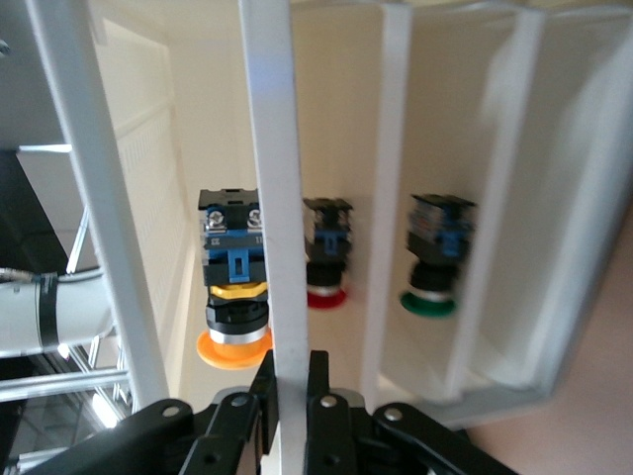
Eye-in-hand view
1. For this image, is the spot at pixel (480,392) less than 70 cm away from the camera? Answer yes or no.
Yes.
2. Give me the range from the camera to the spot at pixel (231,179). (Unit: centimetres)
~43.9 cm.
3. How far away from the viewer does the spot at pixel (250,193) sit, in centimetres?
~21.5 cm.
4. Distance of the spot at pixel (462,346) from the lens, in centimetres?
~25.8 cm.
5. Give an estimate of the distance between the spot at pixel (480,392) and the spot at pixel (112,163). (Unit: centimetres)
~29.2 cm.
6. Which object has the greater depth, the spot at pixel (112,163) or the spot at pixel (143,107)?
The spot at pixel (143,107).
7. Distance of the spot at pixel (531,51) from the lens, in centimetres?
~18.2 cm.
